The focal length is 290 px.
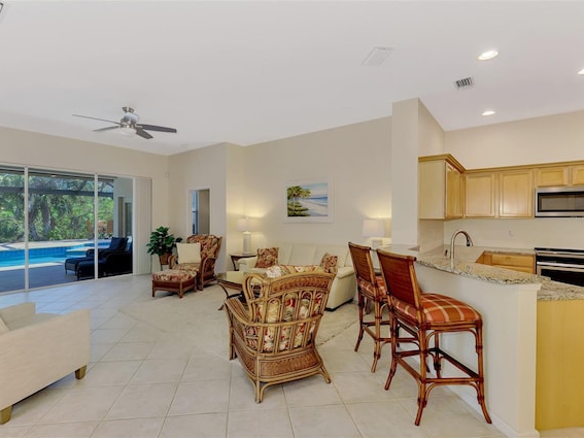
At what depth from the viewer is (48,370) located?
218cm

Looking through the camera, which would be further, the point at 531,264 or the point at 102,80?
the point at 531,264

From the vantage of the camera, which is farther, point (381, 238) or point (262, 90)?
point (381, 238)

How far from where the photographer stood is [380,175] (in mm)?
4912

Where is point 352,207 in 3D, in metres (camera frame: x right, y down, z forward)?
(1.08, -0.20, 5.23)

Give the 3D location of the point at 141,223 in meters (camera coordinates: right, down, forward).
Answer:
(-3.80, 0.10, 7.11)

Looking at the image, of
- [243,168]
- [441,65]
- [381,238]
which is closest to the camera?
[441,65]

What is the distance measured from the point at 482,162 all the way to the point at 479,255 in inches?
69.8

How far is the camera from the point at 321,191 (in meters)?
5.61

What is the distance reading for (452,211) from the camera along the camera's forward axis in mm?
4245

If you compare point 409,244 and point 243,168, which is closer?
point 409,244

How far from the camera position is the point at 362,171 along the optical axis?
5122 mm

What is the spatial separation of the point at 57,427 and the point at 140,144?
5.84 m

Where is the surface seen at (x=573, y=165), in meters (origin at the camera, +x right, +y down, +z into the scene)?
(3.92, -0.75, 4.24)

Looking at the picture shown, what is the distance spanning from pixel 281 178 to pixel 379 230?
2487mm

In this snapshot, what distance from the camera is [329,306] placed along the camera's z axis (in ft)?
14.5

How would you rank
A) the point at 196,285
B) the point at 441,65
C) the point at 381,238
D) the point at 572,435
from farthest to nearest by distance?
1. the point at 196,285
2. the point at 381,238
3. the point at 441,65
4. the point at 572,435

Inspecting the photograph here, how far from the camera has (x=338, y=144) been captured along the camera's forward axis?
17.7 feet

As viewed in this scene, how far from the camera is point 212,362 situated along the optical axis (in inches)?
112

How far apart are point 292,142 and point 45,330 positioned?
4951 millimetres

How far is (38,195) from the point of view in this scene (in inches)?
218

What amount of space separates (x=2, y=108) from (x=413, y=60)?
5.78 meters

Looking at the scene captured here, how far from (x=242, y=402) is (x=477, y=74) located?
13.4ft
